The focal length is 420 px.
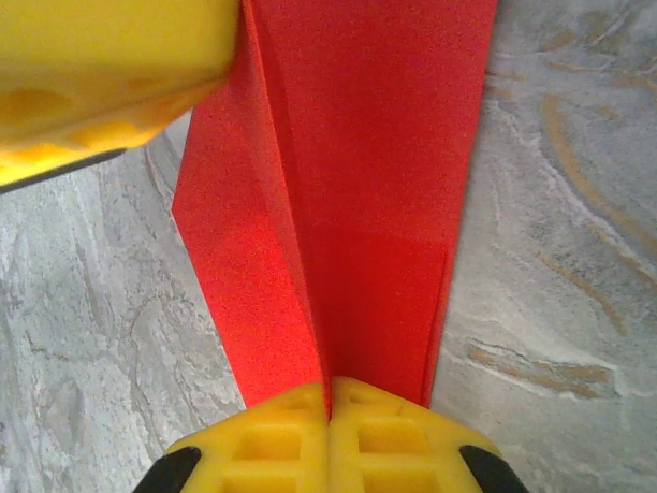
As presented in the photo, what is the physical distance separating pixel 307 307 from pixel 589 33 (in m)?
0.079

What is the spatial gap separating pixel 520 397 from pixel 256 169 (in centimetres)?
8.4

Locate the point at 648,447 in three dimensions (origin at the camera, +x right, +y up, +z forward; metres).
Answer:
(0.050, -0.031, 0.065)

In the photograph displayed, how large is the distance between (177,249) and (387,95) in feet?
0.282

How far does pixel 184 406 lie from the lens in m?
0.130

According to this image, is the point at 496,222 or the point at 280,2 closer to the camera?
the point at 496,222

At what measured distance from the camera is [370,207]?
9.4 centimetres

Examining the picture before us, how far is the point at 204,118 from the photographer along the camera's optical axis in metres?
0.131

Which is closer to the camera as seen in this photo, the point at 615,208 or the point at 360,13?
the point at 615,208

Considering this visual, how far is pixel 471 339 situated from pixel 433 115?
0.047 m

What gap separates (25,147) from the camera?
0.215 feet

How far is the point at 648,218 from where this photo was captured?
0.068 meters

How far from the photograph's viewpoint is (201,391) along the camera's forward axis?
0.414ft

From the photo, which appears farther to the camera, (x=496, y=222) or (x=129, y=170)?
(x=129, y=170)

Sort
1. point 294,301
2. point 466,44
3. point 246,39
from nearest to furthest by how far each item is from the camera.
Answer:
point 246,39, point 466,44, point 294,301

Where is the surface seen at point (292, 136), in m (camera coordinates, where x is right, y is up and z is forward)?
(-0.009, 0.029, 0.109)

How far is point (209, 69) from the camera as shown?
60 mm

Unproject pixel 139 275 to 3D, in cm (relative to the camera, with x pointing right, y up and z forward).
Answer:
(-6.9, -1.0, 15.1)

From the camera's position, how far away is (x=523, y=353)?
77 millimetres

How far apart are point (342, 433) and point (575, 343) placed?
4.3cm

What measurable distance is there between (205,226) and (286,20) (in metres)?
0.063

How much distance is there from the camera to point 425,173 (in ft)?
0.288

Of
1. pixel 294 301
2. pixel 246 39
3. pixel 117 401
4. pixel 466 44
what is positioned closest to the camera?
pixel 246 39
